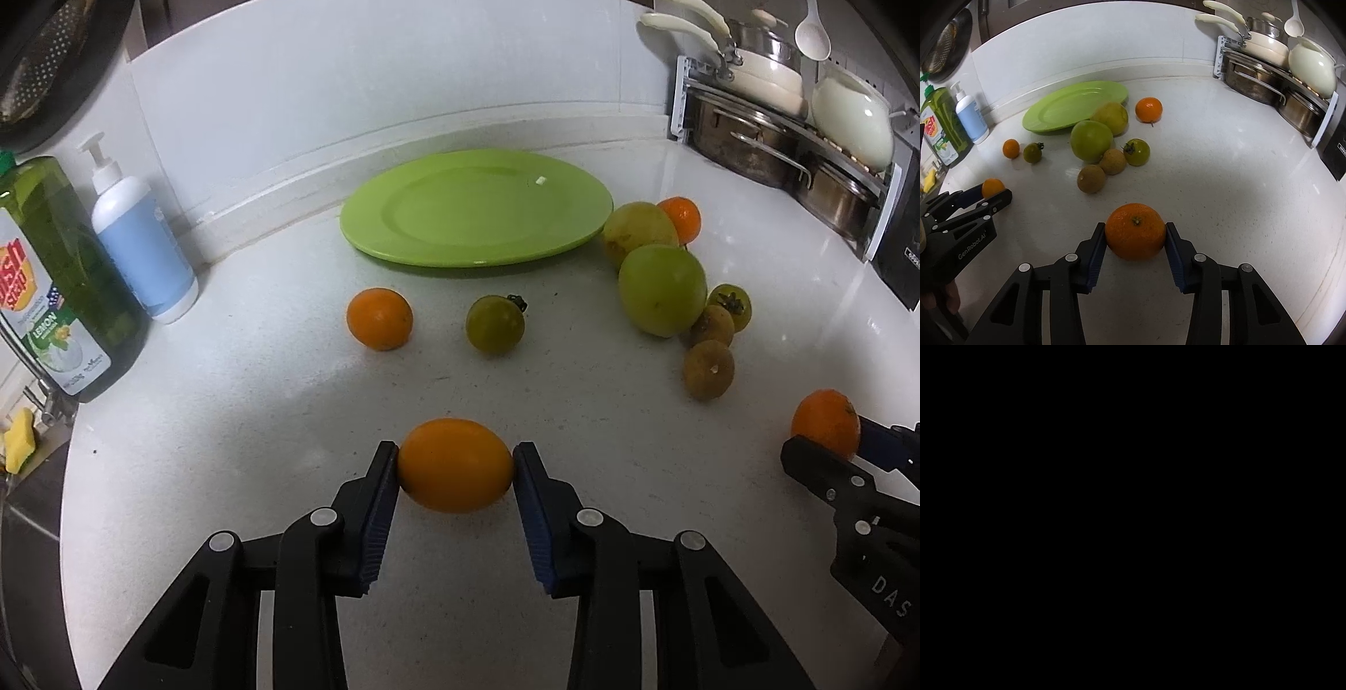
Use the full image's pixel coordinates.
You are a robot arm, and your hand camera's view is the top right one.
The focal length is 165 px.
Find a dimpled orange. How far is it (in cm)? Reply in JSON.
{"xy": [1135, 233], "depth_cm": 9.4}
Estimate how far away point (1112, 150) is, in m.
0.165
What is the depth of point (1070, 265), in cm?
6.7
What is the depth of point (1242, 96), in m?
0.347
